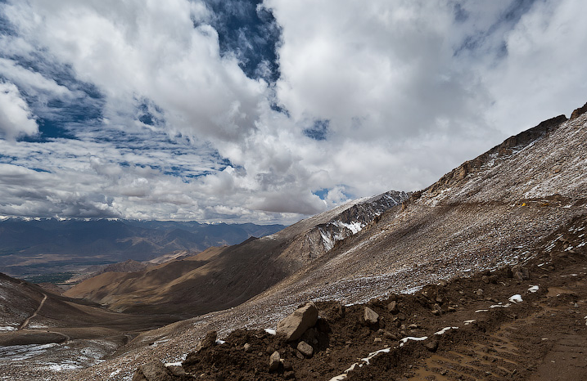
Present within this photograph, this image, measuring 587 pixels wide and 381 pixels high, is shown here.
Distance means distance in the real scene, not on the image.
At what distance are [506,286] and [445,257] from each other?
31.9 ft

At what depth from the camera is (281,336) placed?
28.0 ft

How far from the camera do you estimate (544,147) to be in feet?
147

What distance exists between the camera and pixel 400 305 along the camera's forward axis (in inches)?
407

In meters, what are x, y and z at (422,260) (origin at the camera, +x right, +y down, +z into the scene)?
(11.06, 5.97, 23.29)

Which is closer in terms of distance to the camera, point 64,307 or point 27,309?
point 27,309

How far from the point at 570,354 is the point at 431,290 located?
5.54m

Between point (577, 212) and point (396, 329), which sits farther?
point (577, 212)

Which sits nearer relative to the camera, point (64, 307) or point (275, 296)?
point (275, 296)

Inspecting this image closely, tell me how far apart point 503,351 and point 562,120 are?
243ft

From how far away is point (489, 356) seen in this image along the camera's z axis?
6.91 metres

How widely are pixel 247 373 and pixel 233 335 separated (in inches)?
69.2

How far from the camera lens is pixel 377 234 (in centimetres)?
5135

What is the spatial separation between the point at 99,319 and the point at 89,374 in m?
76.8

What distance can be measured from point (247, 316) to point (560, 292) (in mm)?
16654

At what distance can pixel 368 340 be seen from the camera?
8491 mm

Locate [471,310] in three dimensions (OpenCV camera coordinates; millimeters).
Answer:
(6627, 4427, 10013)

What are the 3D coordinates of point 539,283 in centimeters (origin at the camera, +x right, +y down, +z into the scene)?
(1078, 407, 1167)

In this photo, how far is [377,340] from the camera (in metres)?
8.32

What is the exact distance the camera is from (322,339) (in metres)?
8.58

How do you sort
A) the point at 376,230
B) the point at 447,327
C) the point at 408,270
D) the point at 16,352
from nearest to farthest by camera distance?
the point at 447,327 < the point at 408,270 < the point at 16,352 < the point at 376,230

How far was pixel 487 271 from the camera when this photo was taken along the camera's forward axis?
47.4 ft

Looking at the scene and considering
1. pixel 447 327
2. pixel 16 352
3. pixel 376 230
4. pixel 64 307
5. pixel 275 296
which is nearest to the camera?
pixel 447 327
